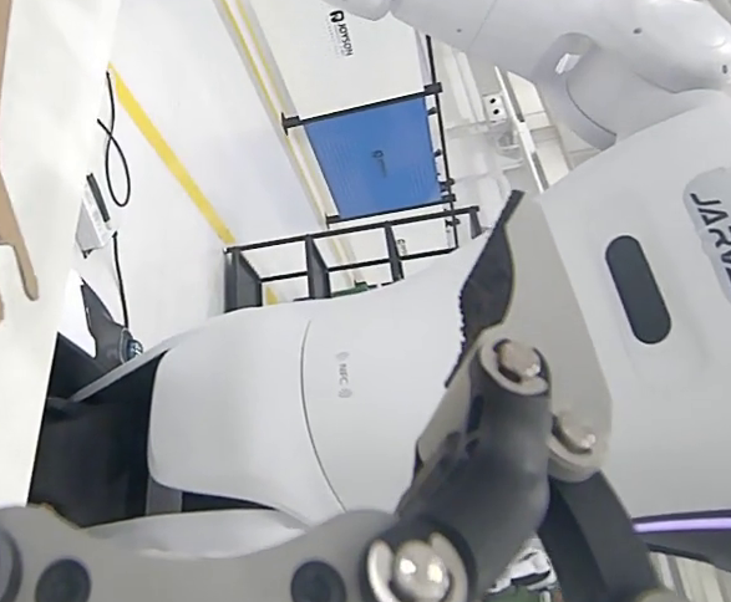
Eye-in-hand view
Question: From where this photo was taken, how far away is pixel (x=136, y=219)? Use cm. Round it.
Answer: 182 centimetres

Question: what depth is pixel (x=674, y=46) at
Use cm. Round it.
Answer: 52 centimetres

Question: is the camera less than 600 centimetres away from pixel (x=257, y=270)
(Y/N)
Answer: Y

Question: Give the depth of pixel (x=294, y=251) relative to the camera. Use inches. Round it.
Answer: 126 inches

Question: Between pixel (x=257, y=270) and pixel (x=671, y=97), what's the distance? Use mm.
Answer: 2409 millimetres

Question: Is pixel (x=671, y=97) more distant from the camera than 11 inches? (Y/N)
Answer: Y

